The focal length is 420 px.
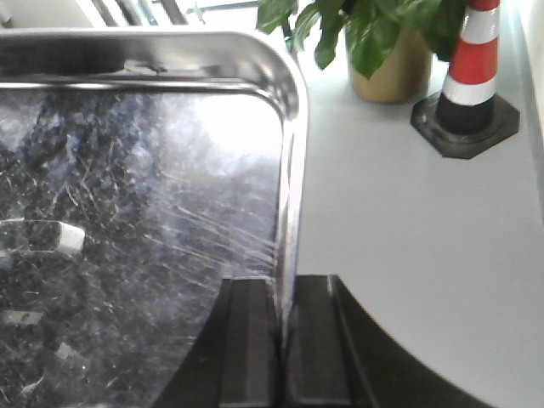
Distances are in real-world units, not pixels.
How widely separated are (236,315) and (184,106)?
0.116m

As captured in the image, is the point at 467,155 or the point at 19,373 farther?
the point at 467,155

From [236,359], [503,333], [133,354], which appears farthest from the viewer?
[503,333]

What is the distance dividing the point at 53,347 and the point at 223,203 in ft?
0.294

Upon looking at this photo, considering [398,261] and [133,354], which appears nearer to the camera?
[133,354]

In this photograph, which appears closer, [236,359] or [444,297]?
[236,359]

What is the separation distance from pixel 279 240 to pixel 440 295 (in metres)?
1.078

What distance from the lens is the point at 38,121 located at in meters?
0.201

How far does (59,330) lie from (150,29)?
5.37 inches

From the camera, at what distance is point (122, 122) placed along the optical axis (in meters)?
0.181

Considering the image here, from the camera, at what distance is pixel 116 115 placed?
0.601 ft

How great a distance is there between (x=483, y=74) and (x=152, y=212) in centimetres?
128.4

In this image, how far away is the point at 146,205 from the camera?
6.63 inches

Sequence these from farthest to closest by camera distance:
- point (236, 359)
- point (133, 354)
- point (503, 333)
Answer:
point (503, 333) > point (133, 354) > point (236, 359)

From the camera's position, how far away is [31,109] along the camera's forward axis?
208mm

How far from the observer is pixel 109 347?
163 mm

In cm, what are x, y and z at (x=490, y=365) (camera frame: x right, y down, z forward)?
(52.0, 41.7, 100.7)

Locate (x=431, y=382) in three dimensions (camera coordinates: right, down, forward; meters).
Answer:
(0.029, 0.035, 0.076)

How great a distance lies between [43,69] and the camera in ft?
0.677

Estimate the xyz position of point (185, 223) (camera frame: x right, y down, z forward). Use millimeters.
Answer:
(-34, 13, 165)

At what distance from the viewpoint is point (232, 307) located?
107mm

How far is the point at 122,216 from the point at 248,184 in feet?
0.183

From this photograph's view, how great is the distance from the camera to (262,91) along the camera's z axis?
177mm
